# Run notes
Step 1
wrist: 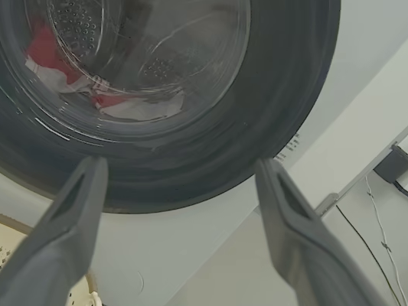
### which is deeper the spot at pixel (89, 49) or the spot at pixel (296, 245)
The spot at pixel (89, 49)

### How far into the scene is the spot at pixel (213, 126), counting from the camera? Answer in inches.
19.1 in

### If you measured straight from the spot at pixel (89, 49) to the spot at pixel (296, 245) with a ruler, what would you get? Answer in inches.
20.1 in

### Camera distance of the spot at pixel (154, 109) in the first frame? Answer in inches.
21.2 in

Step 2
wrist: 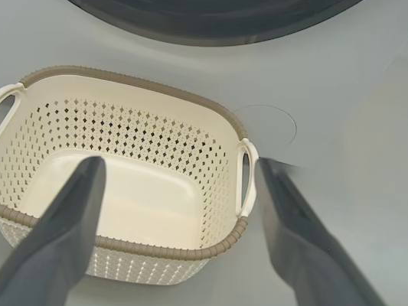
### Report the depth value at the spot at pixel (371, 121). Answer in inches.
33.5 in

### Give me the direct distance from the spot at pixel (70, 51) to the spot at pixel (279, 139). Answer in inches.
13.3 in

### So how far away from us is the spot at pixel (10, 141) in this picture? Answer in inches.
16.8 in

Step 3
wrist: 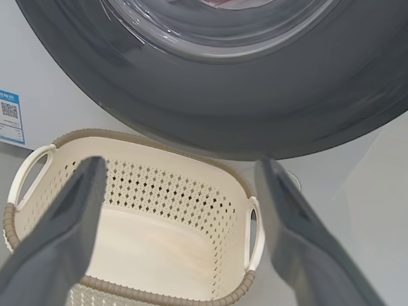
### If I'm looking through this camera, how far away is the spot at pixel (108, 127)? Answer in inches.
22.8 in

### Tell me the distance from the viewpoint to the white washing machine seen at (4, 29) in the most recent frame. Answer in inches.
19.3 in

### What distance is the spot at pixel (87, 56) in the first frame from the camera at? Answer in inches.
20.9 in

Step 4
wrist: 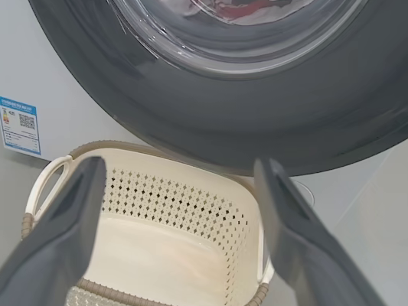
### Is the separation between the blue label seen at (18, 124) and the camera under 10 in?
No

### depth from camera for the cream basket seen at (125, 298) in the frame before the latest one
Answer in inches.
15.3 in

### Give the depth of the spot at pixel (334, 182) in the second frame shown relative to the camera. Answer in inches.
27.4 in

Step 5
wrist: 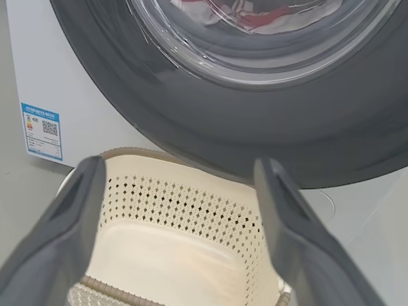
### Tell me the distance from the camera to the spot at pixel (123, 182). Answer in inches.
23.4 in

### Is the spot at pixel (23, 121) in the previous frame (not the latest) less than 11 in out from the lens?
No

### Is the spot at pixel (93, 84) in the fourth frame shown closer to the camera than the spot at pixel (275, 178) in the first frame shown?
No

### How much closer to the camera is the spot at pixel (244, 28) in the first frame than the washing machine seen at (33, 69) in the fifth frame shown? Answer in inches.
4.4 in

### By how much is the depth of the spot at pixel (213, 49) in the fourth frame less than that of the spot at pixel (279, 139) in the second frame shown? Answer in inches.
4.4 in

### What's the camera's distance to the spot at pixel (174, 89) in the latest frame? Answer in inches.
18.6 in

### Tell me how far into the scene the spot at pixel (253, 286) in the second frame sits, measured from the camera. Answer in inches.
20.6 in

